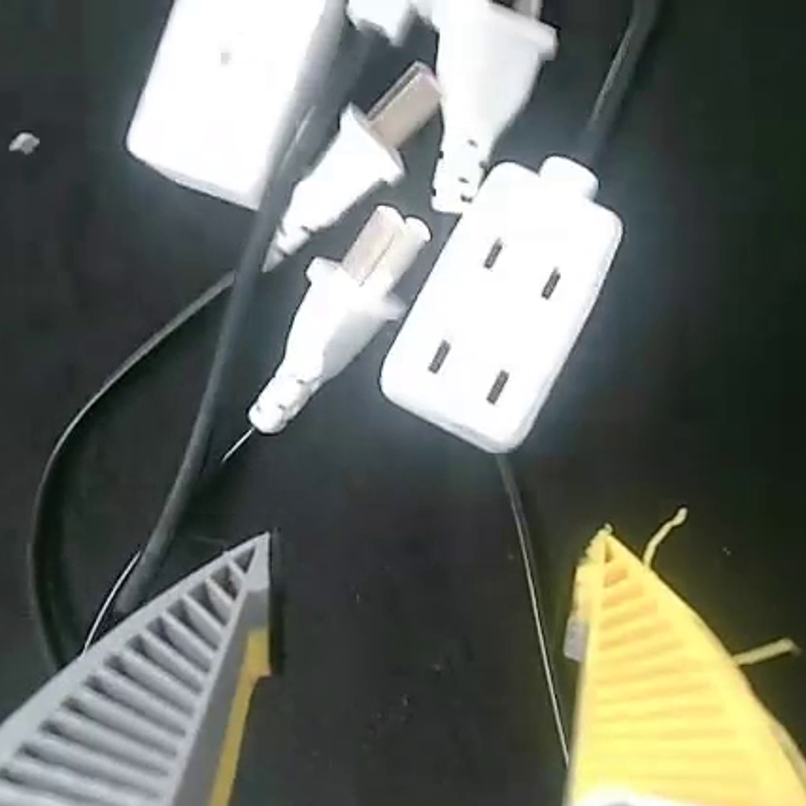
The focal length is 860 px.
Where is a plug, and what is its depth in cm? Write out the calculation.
Location: (346, 306)
Edges: (308, 293), (362, 348)
Apparent size = sqrt((362 - 308)**2 + (348 - 293)**2) = 77 px
Actual size ~ 1.5 cm
Depth = focal length * actual size / apparent size = 860 * 1.5 / 77 = 16.8 cm
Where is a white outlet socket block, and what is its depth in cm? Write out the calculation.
Location: (482, 348)
Edges: (441, 428), (574, 163)
Apparent size = sqrt((574 - 441)**2 + (428 - 163)**2) = 297 px
Actual size ~ 5.5 cm
Depth = focal length * actual size / apparent size = 860 * 5.5 / 297 = 15.9 cm
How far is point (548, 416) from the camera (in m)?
0.172
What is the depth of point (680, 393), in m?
0.167
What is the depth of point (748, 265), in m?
0.164
